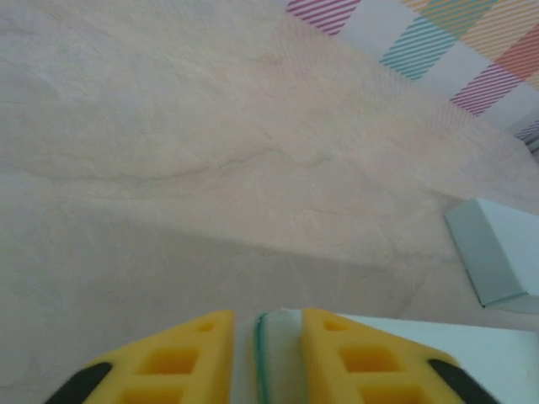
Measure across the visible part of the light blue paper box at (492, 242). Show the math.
Physical span ≈ 10.7 cm
Endpoints: (492, 202), (492, 306)
Span in pixels = 306 - 202 = 104 px
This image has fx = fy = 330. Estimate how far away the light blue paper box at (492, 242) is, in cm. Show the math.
Distance = focal length * physical span / span in pixels = 330 * 10.7 / 104 = 34.0 cm
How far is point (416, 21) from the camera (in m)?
0.478
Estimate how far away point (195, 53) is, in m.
0.307
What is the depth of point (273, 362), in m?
0.084
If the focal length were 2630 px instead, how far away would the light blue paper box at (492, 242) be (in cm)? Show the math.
Distance = focal length * physical span / span in pixels = 2630 * 10.7 / 104 = 270.6 cm
